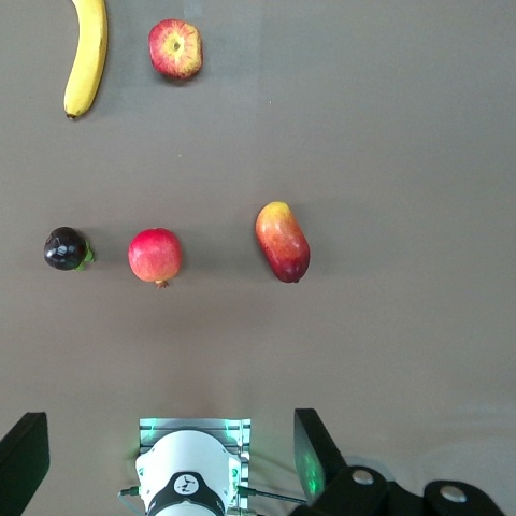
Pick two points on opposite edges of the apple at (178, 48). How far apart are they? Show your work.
Real size ≈ 6.3 cm
Edge pixels: (149, 48), (201, 48)
Size in the image = 201 − 149 = 52 px
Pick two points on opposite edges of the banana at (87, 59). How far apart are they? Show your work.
Real size ≈ 3.8 cm
Edge pixels: (75, 58), (105, 61)
Size in the image = √((105 − 75)² + (61 − 58)²) = 30 px
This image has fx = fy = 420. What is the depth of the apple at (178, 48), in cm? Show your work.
Distance = focal length × real size / size in the image = 420 × 6.3 / 52 = 50.9 cm
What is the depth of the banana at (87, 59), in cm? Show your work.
Distance = focal length × real size / size in the image = 420 × 3.8 / 30 = 53.2 cm
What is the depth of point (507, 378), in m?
0.71
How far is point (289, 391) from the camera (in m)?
0.71
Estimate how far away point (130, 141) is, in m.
0.59
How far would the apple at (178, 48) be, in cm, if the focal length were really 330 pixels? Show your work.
Distance = focal length × real size / size in the image = 330 × 6.3 / 52 = 40.0 cm
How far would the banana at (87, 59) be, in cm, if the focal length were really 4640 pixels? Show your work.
Distance = focal length × real size / size in the image = 4640 × 3.8 / 30 = 587.7 cm
